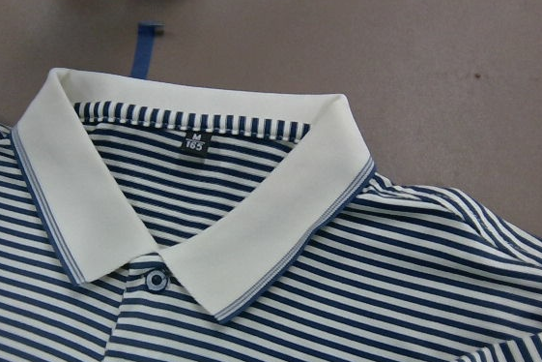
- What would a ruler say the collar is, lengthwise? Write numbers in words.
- Sixteen centimetres
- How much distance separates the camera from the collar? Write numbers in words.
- Twenty-two centimetres
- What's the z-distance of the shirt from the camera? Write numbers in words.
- Twenty-two centimetres
